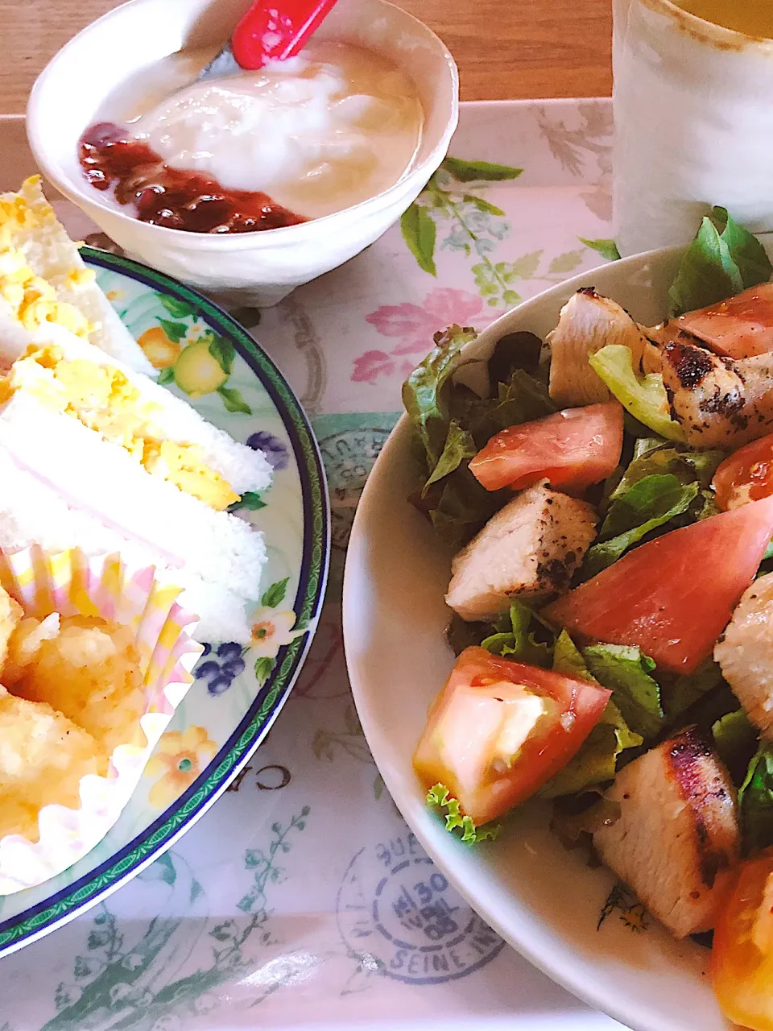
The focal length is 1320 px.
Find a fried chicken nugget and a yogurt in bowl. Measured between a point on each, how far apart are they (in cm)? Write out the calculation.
Fried chicken nugget: at (90, 678), depth ≈ 32.6 cm
Yogurt in bowl: at (258, 140), depth ≈ 41.9 cm
Difference in the image plane ≈ 16.3 cm
Depth difference = 41.9 - 32.6 = 9.3 cm
Total distance = sqrt(difference in the image plane^2 + depth difference^2) = sqrt(16.3^2 + 9.3^2) = 18.8 cm
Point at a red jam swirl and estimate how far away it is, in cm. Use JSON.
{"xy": [171, 188], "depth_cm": 40.7}
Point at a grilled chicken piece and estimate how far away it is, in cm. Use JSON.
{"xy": [674, 832], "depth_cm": 29.0}
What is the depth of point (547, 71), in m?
0.524
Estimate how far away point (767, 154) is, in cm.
34.8
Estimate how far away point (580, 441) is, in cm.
33.6
